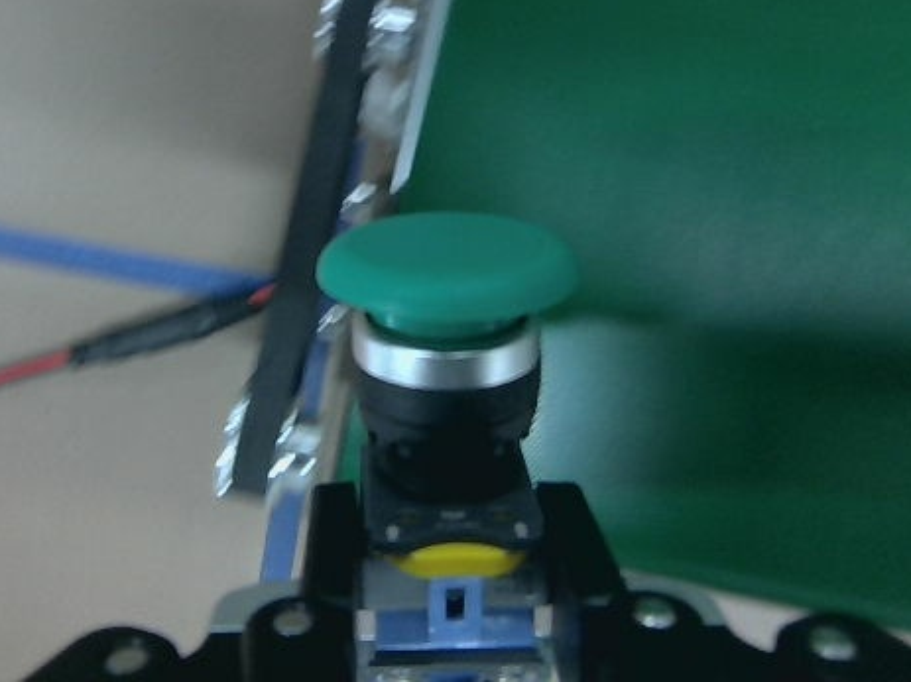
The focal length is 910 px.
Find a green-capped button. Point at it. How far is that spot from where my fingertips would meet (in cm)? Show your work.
Where the fingertips would meet: pixel (443, 540), depth: about 16.0 cm
Green-capped button: pixel (435, 278), depth: about 14.0 cm
Ahead = object depth - fingertip depth = 14.0 - 16.0 = -2.0 cm
Right of the fingertips: about -0.3 cm
Down from the fingertips: about -4.8 cm
Distance = sqrt(ahead^2 + right^2 + down^2) = sqrt((-2.0)^2 + (-0.3)^2 + (-4.8)^2) = 5.2 cm
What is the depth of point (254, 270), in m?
0.28
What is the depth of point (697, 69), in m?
0.19
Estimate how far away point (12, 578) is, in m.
0.30
